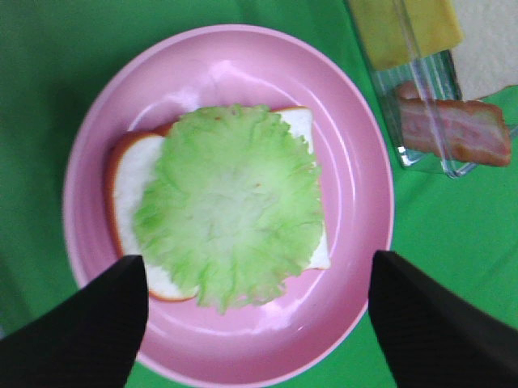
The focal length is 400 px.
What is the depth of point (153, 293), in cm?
21.0
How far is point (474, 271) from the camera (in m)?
0.379
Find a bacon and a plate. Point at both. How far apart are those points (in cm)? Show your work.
Bacon: at (475, 129), depth: about 25.8 cm
Plate: at (225, 64), depth: about 23.4 cm
Offset in the image plane: about 16.2 cm
Depth offset = 25.8 - 23.4 = 2.4 cm
Distance = sqrt(offset in the image plane^2 + depth offset^2) = sqrt(16.2^2 + 2.4^2) = 16.4 cm
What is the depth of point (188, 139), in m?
0.209
